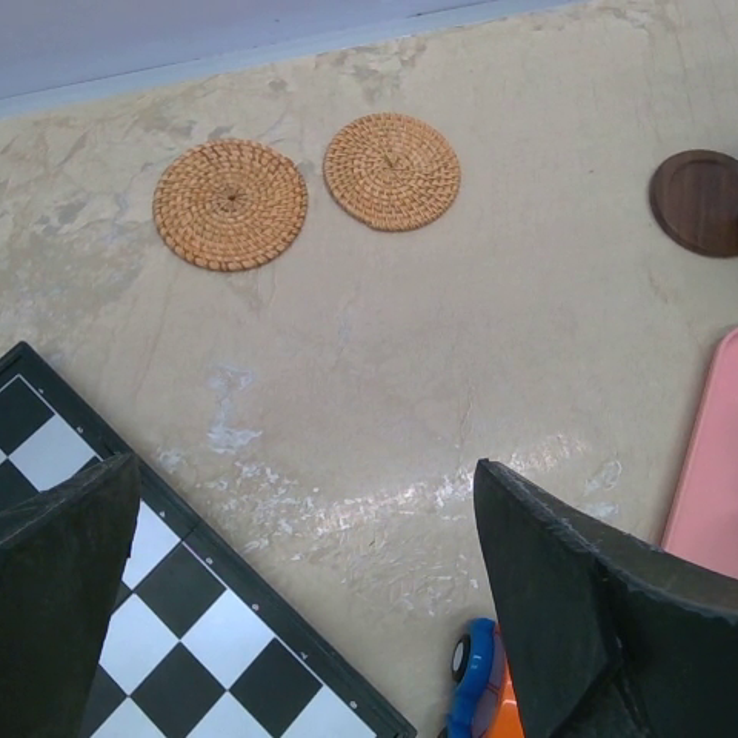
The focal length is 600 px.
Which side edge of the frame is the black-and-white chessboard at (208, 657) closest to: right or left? left
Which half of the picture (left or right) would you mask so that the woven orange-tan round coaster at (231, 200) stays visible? right
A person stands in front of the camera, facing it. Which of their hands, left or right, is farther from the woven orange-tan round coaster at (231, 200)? left
